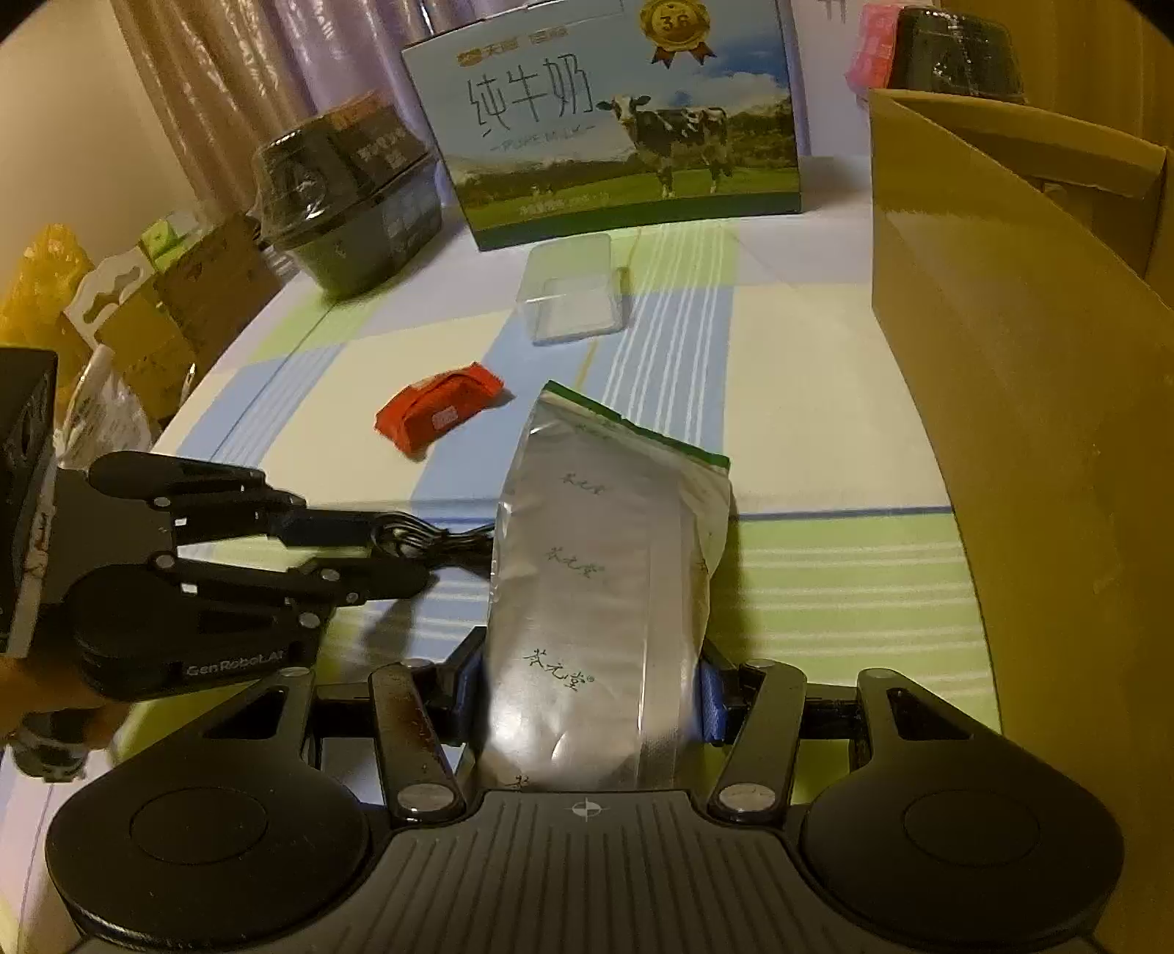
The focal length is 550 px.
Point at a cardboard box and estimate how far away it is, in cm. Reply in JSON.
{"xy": [572, 117], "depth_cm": 32.5}
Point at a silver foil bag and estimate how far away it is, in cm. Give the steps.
Location: (613, 514)
Edges: (491, 581), (707, 611)
Size in the image = sqrt((707 - 491)^2 + (611 - 581)^2) = 218 px
Physical size ≈ 4.9 cm
Distance = focal length * physical size / size in the image = 550 * 4.9 / 218 = 12.4 cm
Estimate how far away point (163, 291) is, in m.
0.786
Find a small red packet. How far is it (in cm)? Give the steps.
Location: (438, 402)
Edges: (387, 437), (485, 369)
Size in the image = sqrt((485 - 387)^2 + (437 - 369)^2) = 119 px
Physical size ≈ 6.3 cm
Distance = focal length * physical size / size in the image = 550 * 6.3 / 119 = 29.1 cm
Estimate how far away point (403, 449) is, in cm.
27.6
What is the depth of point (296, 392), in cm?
36.6
